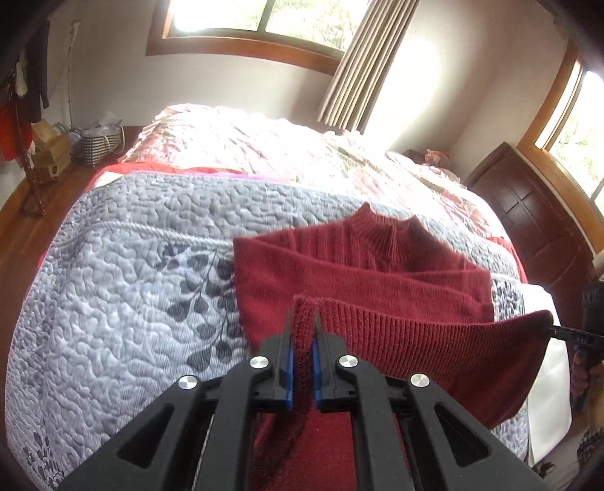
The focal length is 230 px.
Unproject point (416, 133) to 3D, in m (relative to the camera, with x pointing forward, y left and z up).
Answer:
(1.610, -0.986, 1.068)

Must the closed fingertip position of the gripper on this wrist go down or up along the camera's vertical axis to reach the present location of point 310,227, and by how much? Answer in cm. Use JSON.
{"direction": "up", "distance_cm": 7.9}

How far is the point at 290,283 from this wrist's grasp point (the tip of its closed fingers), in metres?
0.161

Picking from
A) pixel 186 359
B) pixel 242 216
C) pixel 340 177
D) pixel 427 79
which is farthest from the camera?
pixel 427 79

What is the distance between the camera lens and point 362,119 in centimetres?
144.7

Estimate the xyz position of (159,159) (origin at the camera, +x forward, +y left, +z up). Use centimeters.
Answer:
(68.2, 52.5, 35.9)

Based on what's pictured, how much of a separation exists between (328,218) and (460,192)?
3.849ft

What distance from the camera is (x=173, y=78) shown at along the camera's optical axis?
112.6 cm

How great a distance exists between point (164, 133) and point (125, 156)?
0.201 meters

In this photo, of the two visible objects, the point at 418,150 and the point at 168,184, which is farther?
the point at 418,150

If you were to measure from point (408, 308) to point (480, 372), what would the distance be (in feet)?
0.519

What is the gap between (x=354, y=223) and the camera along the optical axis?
359 millimetres

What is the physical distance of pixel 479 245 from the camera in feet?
1.446

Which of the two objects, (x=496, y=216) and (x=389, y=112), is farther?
(x=389, y=112)

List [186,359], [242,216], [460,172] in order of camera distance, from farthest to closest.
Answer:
[460,172]
[242,216]
[186,359]

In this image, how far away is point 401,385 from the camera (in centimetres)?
7.3

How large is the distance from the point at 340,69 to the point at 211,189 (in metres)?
1.412

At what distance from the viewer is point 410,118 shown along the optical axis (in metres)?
1.486

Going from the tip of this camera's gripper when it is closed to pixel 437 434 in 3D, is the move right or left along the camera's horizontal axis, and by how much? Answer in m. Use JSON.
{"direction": "right", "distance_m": 0.039}

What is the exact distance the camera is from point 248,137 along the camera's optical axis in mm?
921

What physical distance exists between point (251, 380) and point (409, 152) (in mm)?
2165

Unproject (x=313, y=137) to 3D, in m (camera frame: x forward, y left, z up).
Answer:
(1.081, -0.063, 0.619)

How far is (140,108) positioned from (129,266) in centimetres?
189.2

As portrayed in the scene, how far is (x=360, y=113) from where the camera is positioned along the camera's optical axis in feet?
4.581

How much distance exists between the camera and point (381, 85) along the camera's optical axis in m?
1.199

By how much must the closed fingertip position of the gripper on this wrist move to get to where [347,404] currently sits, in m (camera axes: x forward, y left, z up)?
(-0.062, -0.016, -0.017)

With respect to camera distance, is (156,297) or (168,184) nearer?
(156,297)
